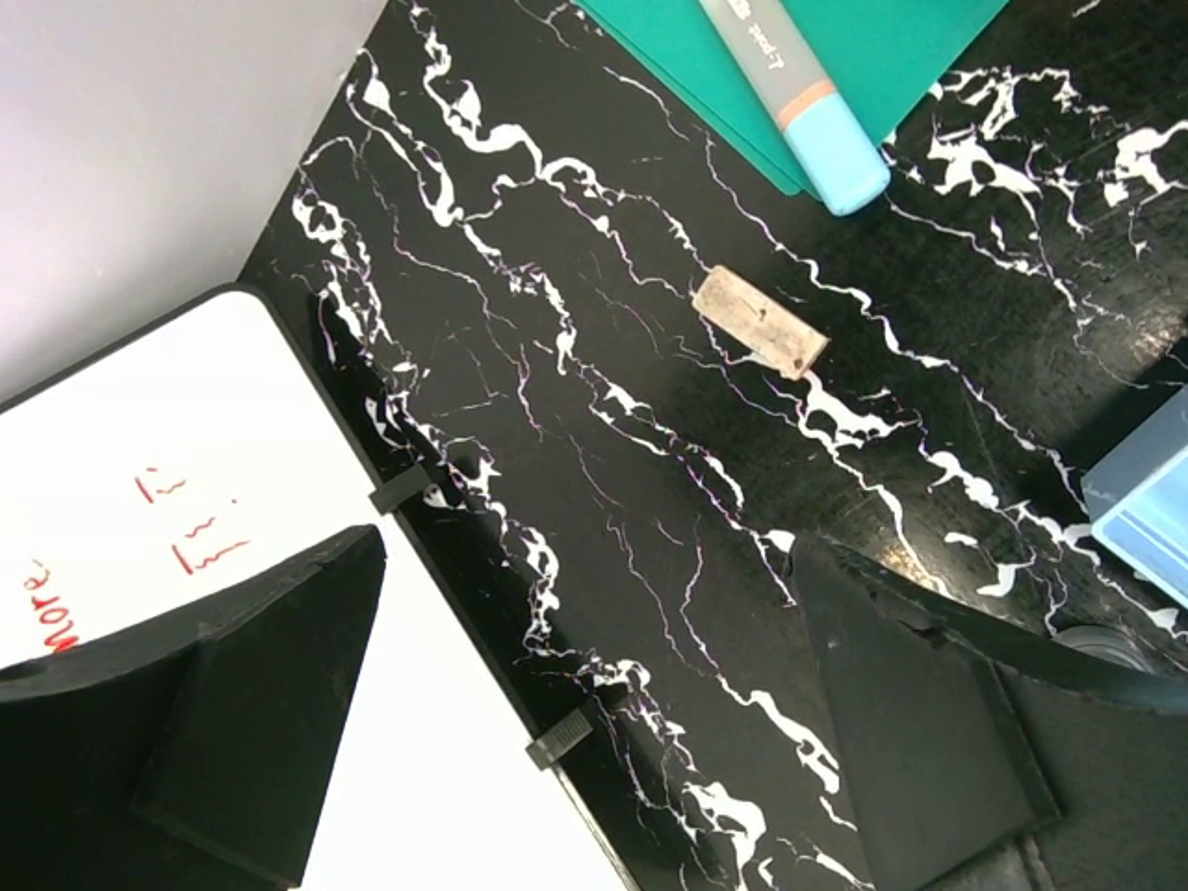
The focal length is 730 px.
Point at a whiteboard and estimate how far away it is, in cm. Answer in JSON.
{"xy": [167, 502], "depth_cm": 36.9}
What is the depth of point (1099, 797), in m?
0.061
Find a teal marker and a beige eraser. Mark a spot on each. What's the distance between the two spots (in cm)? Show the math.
Teal marker: pixel (789, 84), depth ≈ 26.6 cm
Beige eraser: pixel (758, 320), depth ≈ 28.9 cm
Offset in the image plane ≈ 8.4 cm
Depth offset = 28.9 - 26.6 = 2.3 cm
Distance = √(offset in the image plane² + depth offset²) = √(8.4² + 2.3²) = 8.7 cm
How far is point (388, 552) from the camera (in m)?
0.363
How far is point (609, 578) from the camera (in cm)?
34.7
